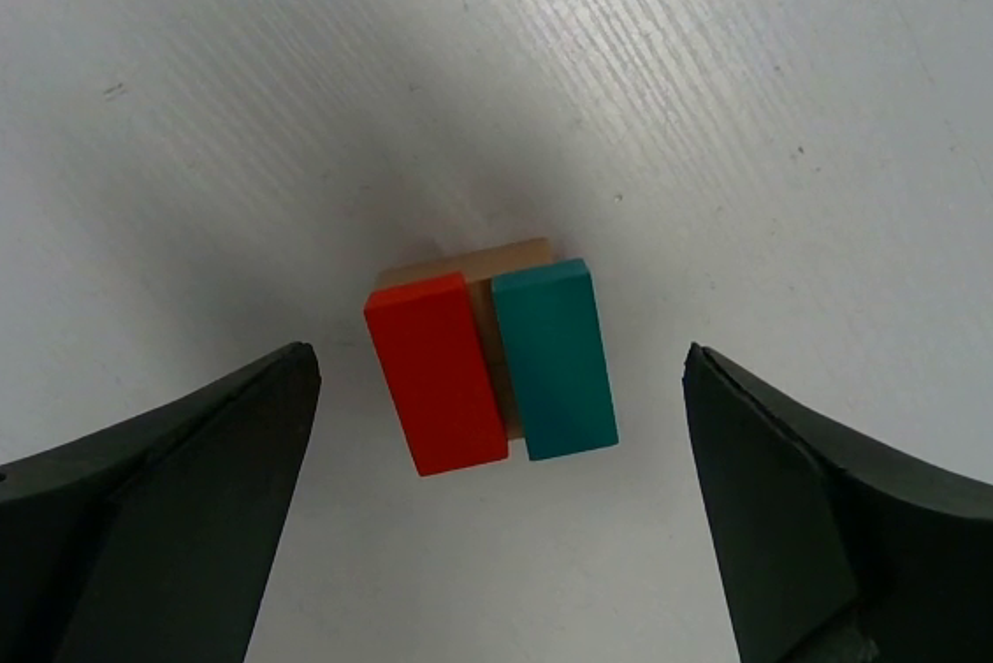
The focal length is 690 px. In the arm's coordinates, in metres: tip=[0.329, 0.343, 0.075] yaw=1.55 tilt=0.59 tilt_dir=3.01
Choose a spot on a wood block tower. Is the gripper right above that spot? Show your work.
Wood block tower: pixel (436, 373)
Where the gripper would land: (497, 325)
Gap right in the picture ≈ -0.016 m
Gap up in the picture ≈ -0.013 m
Picture right, in the arm's axes = (cos(yaw), sin(yaw)) = (cos(1.55), sin(1.55)) = (0.021, 1.000)
Picture up, in the arm's axes = (-sin(yaw), cos(yaw)) = (-1.000, 0.021)
Move = gap right × picture right + gap up × picture up = -0.016 × (0.021, 1.000) + (-0.013) × (-1.000, 0.021) = (0.013, -0.016) m
Goal = tip + move = (0.329, 0.343) + (0.013, -0.016) = (0.342, 0.327) m
Length of the move = √(0.013² + (-0.016)²) = 0.021 m
Lined up (within 0.02 m)? 0.021 ≥ 0.02, so no
